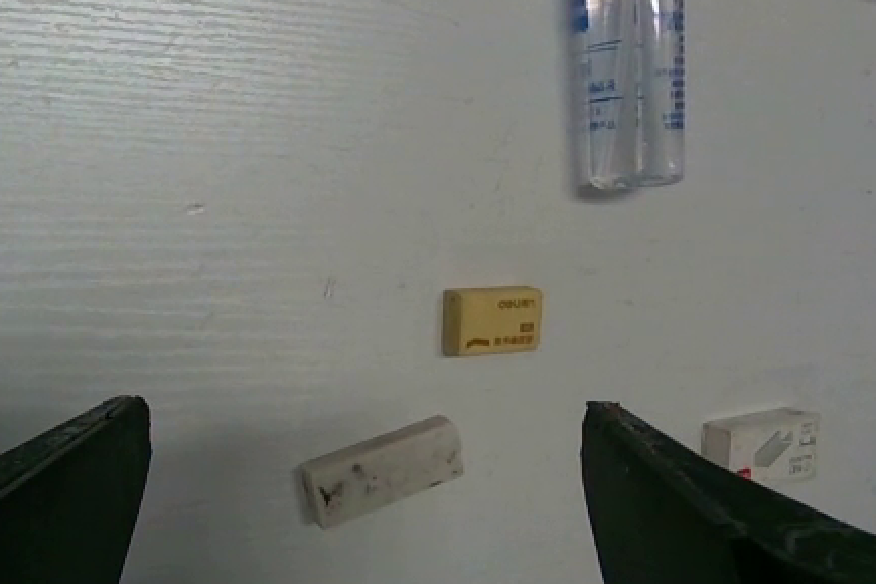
To grasp the white eraser at (375,472), the gripper must open about 22 millimeters.
Based on the photo, the length of the white eraser at (375,472) is estimated at 55 millimeters.
The camera sees the white eraser at (375,472) at a depth of 259 millimeters.
